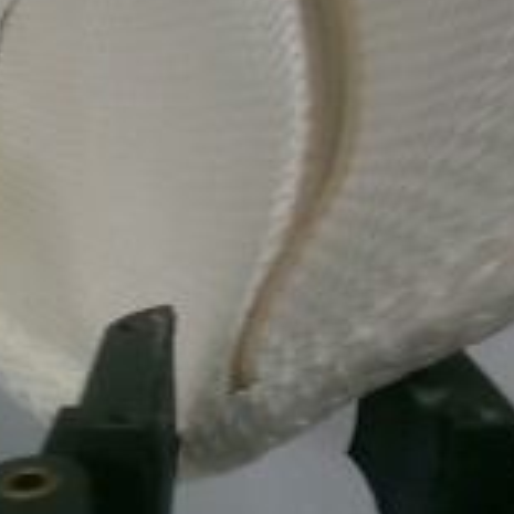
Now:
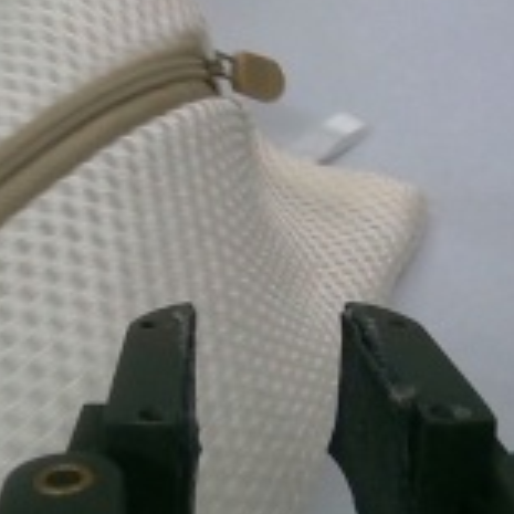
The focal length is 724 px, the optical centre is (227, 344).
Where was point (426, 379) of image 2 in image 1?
on the gripper
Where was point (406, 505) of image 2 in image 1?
on the gripper
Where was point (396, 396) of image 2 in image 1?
on the gripper
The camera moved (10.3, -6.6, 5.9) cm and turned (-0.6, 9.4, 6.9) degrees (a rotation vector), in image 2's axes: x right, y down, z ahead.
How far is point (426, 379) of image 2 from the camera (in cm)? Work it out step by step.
In image 1: it moves with the camera, so can't triangulate
Estimated depth ≈ 8.3 cm
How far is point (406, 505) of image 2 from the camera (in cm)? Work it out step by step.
In image 1: it moves with the camera, so can't triangulate
Estimated depth ≈ 7.6 cm
